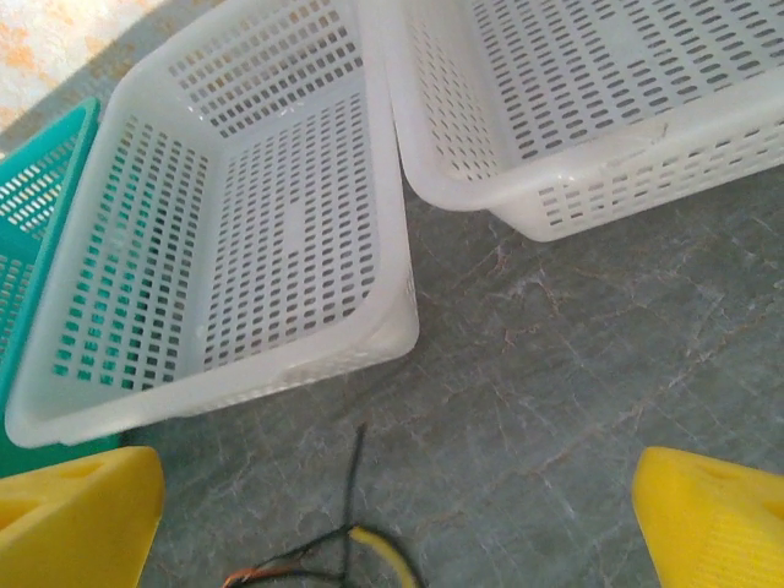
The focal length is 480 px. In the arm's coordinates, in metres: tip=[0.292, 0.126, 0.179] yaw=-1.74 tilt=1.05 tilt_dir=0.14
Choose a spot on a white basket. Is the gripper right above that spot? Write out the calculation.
White basket: at (565, 116)
Where the gripper would land: (568, 522)
Gap right in the image ≈ 0.042 m
Gap up in the image ≈ 0.240 m
Image right, in the arm's axes = (cos(yaw), sin(yaw)) = (cos(-1.74), sin(-1.74)) = (-0.168, -0.986)
Image up, in the arm's axes = (-sin(yaw), cos(yaw)) = (0.986, -0.168)
Move = gap right · image right + gap up · image up = 0.042 · (-0.168, -0.986) + 0.240 · (0.986, -0.168) = (0.230, -0.082) m
Goal = tip + move = (0.292, 0.126) + (0.230, -0.082) = (0.522, 0.044) m
Length of the move = √(0.230² + (-0.082)²) = 0.244 m
Lined up (within 0.02 m)? 0.244 ≥ 0.02, so no
